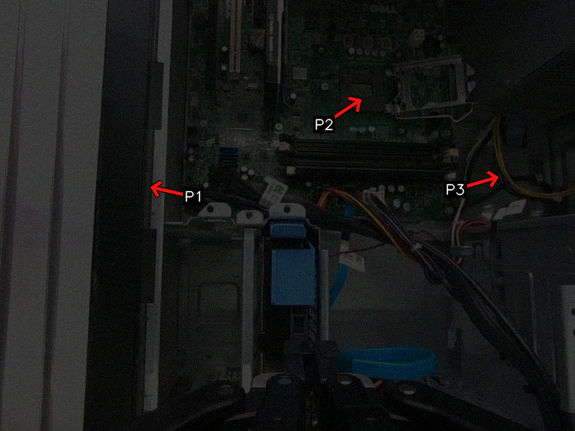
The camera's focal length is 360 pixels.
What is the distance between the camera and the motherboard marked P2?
32.7cm

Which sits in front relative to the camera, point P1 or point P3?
point P1

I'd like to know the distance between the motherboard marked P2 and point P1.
23.3cm

